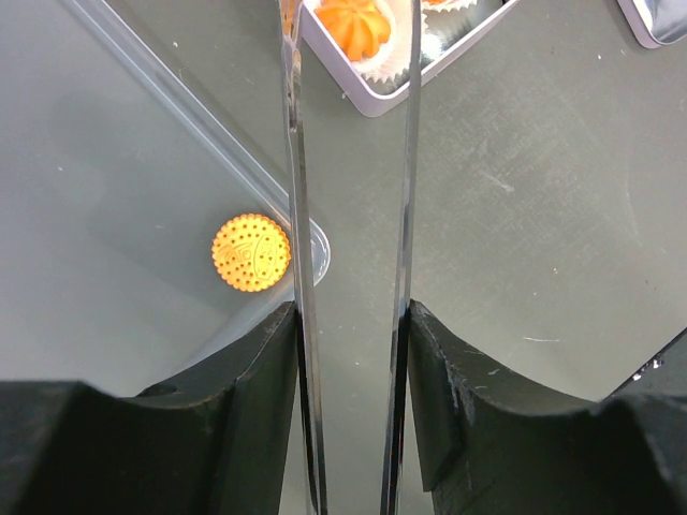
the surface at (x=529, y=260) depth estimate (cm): 28.6
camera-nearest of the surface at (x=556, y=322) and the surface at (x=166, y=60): surface at (x=166, y=60)
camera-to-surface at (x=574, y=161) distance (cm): 27.9
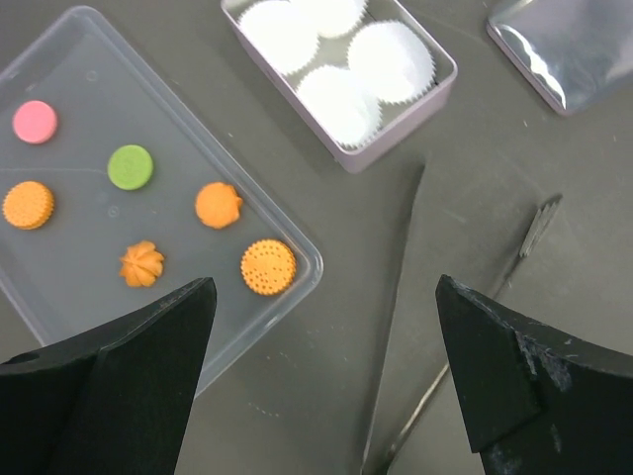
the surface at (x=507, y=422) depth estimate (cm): 9.1
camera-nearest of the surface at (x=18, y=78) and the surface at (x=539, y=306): surface at (x=539, y=306)
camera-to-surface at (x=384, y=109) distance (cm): 32.4
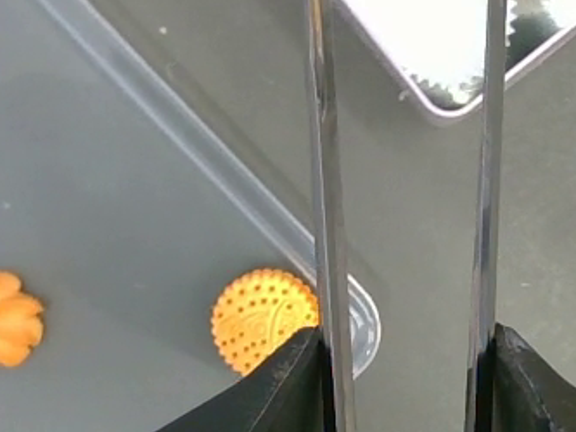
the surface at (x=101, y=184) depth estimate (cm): 31.4
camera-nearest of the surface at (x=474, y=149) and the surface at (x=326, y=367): surface at (x=326, y=367)
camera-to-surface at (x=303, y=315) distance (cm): 29.1
